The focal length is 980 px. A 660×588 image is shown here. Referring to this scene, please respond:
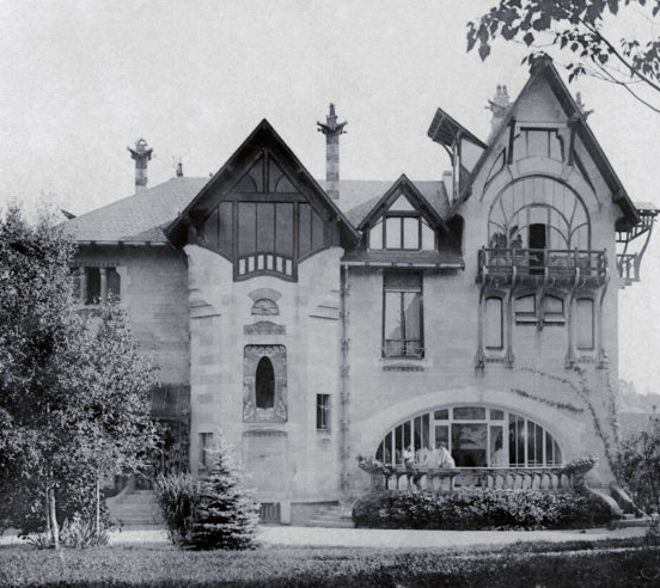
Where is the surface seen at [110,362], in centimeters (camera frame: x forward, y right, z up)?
(1593, -355, -111)

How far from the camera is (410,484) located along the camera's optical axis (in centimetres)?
1774

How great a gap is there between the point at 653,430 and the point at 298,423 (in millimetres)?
6379

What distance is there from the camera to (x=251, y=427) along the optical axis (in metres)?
18.3

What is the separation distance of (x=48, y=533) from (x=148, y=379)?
2.90m

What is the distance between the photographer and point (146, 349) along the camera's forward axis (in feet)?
58.2

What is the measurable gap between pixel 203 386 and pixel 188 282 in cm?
204

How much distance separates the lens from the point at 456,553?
48.1 feet

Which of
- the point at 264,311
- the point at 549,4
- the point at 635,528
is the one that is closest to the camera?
the point at 549,4

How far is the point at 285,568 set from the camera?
13.7 meters

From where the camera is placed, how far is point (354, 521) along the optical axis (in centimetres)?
1741

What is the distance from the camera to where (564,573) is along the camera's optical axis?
44.8ft

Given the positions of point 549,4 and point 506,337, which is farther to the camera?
point 506,337

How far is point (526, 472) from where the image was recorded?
17662 millimetres

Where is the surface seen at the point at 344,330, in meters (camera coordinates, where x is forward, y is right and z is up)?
(18.79, 0.29, -0.70)

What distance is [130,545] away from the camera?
50.6 feet

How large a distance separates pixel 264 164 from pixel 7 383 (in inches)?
235

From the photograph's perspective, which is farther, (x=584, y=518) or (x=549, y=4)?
(x=584, y=518)

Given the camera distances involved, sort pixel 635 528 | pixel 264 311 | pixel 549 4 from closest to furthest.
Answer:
pixel 549 4, pixel 635 528, pixel 264 311

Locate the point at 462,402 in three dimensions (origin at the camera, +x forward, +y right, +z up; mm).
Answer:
(18249, 2453, -2009)

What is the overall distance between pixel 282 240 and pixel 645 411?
7236 mm

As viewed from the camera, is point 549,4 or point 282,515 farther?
point 282,515

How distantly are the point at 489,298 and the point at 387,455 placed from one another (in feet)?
11.6
